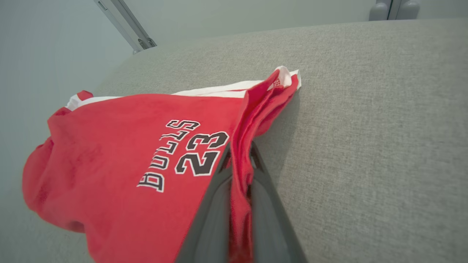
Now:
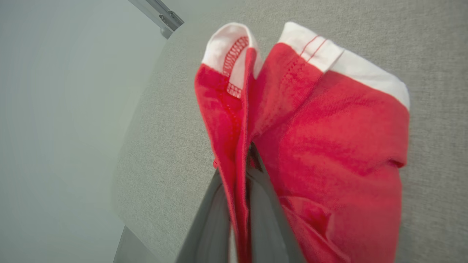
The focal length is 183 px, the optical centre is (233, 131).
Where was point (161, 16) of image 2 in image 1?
[139, 40]
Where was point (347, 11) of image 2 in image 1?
[263, 65]
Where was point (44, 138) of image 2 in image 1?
out of view
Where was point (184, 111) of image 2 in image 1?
hidden
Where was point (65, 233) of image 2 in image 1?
out of view
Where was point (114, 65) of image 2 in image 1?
[71, 71]
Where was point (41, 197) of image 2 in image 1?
out of view
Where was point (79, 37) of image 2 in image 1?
[41, 36]
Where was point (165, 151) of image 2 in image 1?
hidden
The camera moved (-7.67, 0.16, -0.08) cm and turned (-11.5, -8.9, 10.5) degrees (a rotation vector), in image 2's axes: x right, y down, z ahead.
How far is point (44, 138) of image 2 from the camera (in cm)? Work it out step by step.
In image 1: out of view, so can't triangulate
Estimated depth ≈ 55.2 cm
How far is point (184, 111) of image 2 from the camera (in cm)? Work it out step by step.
In image 1: hidden, so can't triangulate
Estimated depth ≈ 29.8 cm
